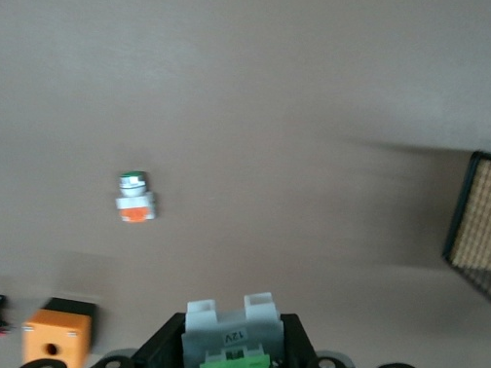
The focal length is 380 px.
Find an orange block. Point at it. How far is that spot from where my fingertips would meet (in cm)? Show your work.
Where the fingertips would meet: at (234, 345), depth ~ 16.4 cm
Orange block: at (55, 334), depth ~ 50.0 cm
Ahead = object depth - fingertip depth = 50.0 - 16.4 = 33.6 cm
Right of the fingertips ~ -26.1 cm
Down from the fingertips ~ 11.3 cm
Straight-line distance = sqrt(ahead**2 + right**2 + down**2) = sqrt(33.6**2 + (-26.1)**2 + 11.3**2) = 44.0 cm
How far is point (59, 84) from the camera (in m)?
0.465
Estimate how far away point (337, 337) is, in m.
0.578
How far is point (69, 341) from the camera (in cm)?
50.3
